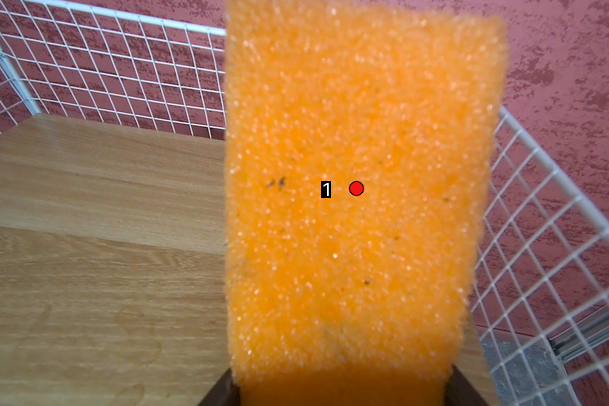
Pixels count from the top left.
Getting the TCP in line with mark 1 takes 0.5 centimetres right and 6.4 centimetres up.
